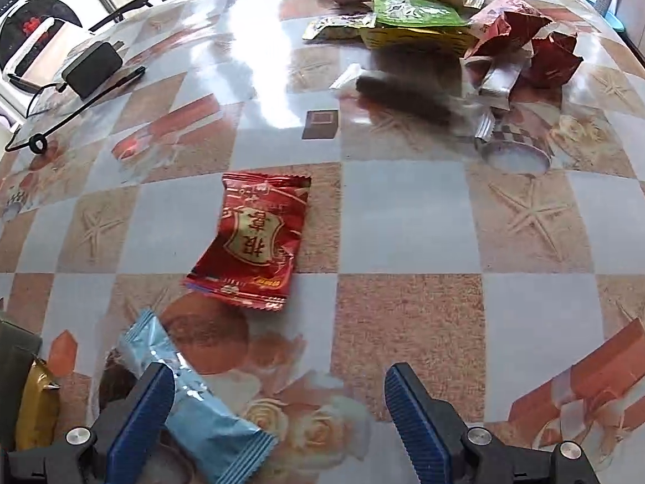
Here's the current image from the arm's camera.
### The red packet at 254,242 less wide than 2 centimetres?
No.

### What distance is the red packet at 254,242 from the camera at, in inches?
About 5.9 inches.

